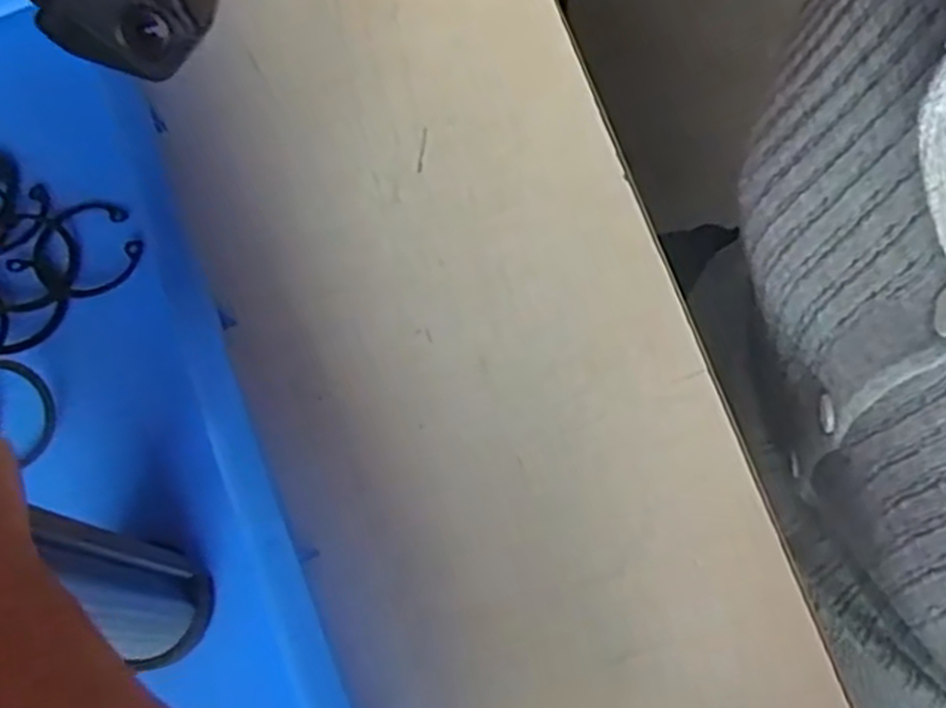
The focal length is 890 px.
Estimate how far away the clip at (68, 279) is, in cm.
30.1
